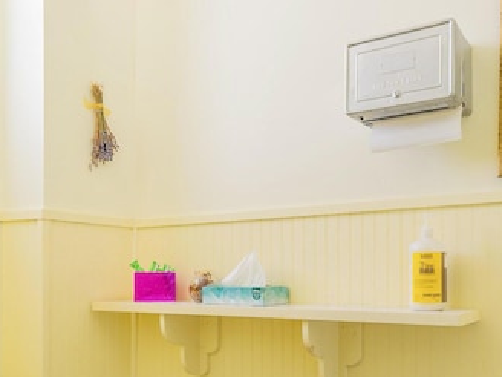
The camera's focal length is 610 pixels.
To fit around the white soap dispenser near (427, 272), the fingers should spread eight centimetres.
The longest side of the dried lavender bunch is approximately twenty-three centimetres.
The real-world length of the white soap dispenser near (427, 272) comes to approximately twenty centimetres.
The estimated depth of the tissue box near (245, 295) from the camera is one hundred fifty-one centimetres.
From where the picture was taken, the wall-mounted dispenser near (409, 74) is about one hundred thirty-five centimetres away.
